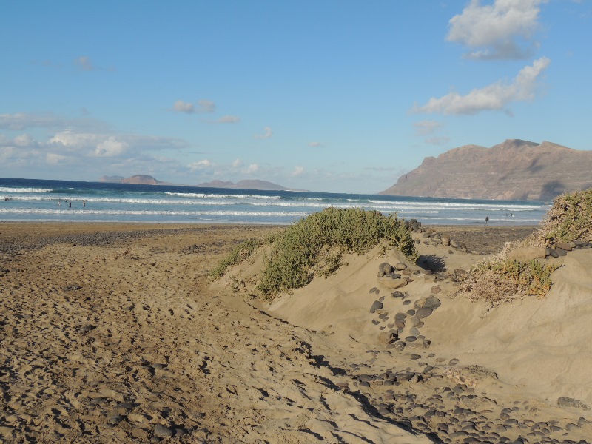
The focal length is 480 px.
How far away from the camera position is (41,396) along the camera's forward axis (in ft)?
16.1

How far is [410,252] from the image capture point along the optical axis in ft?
31.3

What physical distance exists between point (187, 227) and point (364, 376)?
24060mm

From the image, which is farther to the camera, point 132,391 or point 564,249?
point 564,249

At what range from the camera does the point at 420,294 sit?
25.4ft

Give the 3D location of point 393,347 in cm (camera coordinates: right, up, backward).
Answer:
(139, -180, -683)

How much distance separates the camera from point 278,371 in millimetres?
5945

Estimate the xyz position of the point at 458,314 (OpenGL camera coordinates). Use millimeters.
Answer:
(2405, -1375, -7059)

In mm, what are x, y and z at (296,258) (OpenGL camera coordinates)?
(7, -740, -9633)

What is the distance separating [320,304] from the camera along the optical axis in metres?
8.67

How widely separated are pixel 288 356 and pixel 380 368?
126 cm

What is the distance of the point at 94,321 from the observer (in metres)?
8.00

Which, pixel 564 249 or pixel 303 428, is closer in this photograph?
pixel 303 428

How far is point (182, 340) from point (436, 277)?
4275 mm

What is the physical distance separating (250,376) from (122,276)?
24.1 feet

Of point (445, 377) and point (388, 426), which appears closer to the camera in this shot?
point (388, 426)

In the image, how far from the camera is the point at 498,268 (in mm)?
6941

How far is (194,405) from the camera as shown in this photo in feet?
16.1

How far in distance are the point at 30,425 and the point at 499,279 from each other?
236 inches

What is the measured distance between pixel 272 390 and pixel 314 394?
0.48 meters

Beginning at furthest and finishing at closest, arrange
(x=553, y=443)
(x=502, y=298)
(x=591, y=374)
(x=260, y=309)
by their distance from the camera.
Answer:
(x=260, y=309)
(x=502, y=298)
(x=591, y=374)
(x=553, y=443)

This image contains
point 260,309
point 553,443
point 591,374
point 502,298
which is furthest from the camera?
point 260,309

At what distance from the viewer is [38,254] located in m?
15.1
